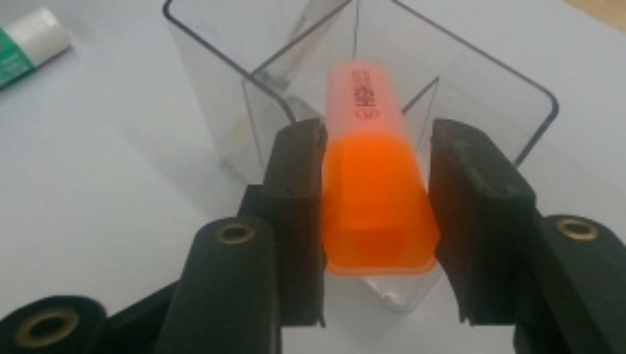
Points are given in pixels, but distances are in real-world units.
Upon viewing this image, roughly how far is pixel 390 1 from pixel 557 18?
0.198 m

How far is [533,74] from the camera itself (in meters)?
0.281

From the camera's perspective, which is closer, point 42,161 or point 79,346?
point 79,346

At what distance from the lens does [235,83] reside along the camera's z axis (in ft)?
0.528

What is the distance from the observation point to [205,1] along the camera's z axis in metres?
0.178

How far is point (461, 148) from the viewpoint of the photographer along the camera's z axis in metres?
0.090

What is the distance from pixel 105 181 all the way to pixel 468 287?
21.6cm

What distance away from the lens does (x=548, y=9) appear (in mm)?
308

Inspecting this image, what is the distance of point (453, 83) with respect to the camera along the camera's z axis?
0.172 metres

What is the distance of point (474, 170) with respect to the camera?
0.266 ft

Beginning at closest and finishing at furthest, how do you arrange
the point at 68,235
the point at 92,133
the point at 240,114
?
the point at 240,114, the point at 68,235, the point at 92,133

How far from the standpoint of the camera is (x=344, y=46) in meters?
0.191

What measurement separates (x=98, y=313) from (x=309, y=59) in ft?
0.446

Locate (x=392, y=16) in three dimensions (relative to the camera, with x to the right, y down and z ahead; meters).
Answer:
(0.030, -0.060, 0.172)

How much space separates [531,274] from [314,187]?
0.038 meters

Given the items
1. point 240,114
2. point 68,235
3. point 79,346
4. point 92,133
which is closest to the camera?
point 79,346

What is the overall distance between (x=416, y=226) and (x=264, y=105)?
0.268 feet

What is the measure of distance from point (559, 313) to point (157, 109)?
248mm

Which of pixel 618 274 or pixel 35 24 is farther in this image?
pixel 35 24

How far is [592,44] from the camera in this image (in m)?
0.293

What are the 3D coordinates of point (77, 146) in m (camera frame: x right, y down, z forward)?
(-0.125, -0.016, 0.259)

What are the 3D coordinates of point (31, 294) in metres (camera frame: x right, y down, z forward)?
(-0.126, 0.053, 0.222)

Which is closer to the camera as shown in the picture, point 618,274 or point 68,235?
point 618,274
